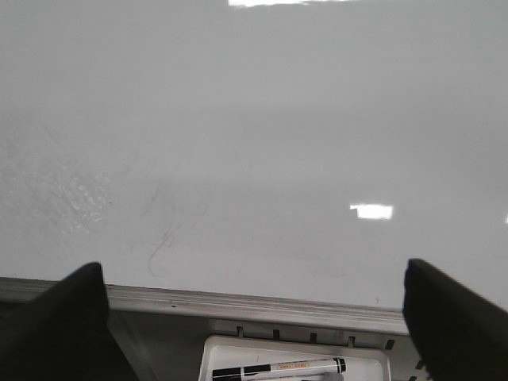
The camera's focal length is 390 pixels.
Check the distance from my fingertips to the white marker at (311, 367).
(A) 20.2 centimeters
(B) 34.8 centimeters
B
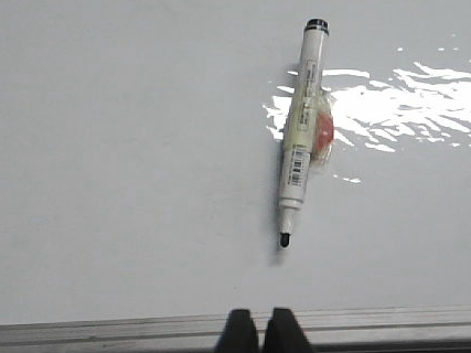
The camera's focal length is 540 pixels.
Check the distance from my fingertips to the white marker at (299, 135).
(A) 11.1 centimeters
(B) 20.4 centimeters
B
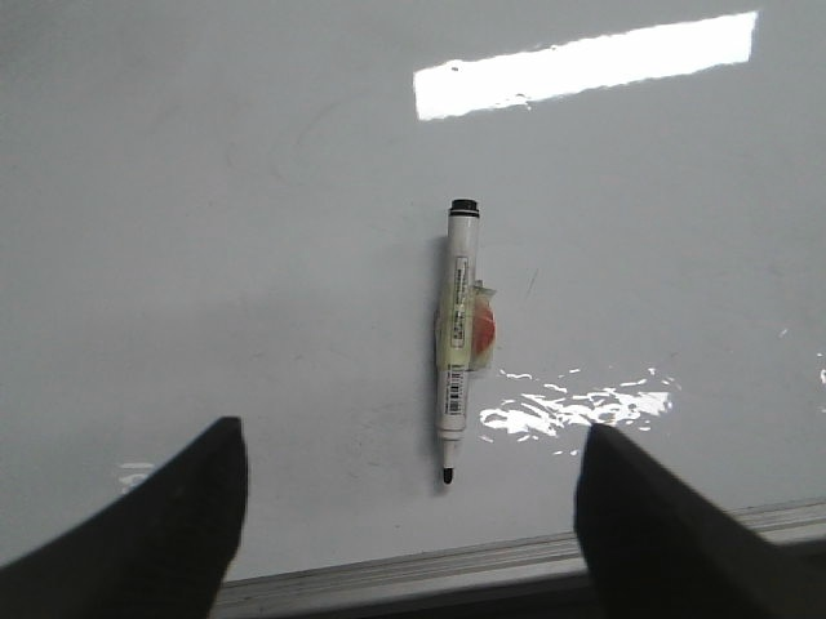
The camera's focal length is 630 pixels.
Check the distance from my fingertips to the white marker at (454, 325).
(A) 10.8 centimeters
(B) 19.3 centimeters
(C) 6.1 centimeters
B
